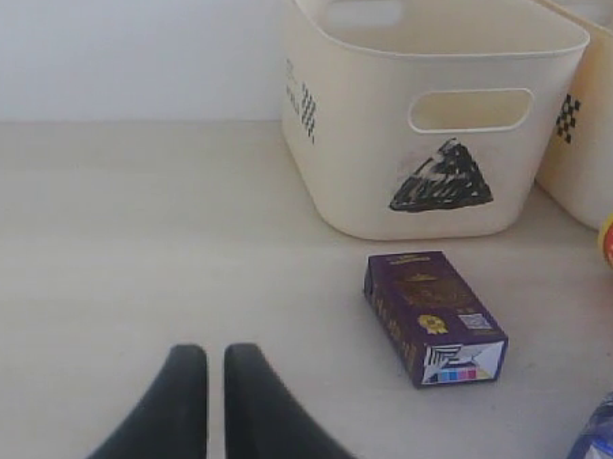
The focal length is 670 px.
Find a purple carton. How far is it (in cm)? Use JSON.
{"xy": [449, 341], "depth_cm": 35.2}
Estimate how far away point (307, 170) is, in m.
0.536
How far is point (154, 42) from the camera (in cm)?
62.8
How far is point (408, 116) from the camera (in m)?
0.429
